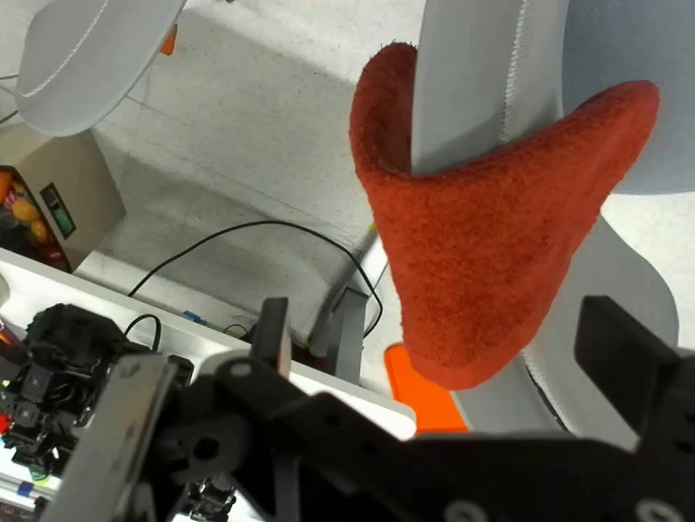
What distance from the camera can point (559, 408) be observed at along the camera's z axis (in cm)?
32.0

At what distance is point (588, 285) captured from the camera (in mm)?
389

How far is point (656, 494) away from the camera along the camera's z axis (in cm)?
7.2

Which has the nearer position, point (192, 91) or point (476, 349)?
point (476, 349)

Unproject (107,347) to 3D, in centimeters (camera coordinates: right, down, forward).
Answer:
(-32.4, 11.7, 71.4)

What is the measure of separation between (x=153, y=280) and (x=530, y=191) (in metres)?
1.459

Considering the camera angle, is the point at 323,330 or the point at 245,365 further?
the point at 323,330

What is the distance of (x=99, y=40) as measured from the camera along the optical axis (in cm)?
29.6

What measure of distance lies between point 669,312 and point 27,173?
115.1cm

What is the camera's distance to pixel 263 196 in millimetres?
1354

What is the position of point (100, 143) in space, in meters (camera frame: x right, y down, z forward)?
(-0.618, -0.295, 1.324)

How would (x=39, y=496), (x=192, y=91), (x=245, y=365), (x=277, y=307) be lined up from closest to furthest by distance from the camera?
(x=245, y=365) → (x=277, y=307) → (x=39, y=496) → (x=192, y=91)

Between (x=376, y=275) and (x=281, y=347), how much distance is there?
4.146 ft

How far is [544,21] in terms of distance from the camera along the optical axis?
0.210 meters

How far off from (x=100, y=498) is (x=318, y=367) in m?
1.375

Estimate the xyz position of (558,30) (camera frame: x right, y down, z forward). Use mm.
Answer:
(87, -95, 219)

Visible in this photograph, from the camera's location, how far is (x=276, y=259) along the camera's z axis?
1450mm

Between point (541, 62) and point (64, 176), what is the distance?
1212mm

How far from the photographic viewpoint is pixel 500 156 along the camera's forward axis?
8.74 inches

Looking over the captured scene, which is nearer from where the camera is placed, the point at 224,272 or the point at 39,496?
the point at 39,496

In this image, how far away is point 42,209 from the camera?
111.8 cm

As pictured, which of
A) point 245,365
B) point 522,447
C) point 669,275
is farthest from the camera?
point 669,275

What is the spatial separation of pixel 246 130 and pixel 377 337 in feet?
2.221
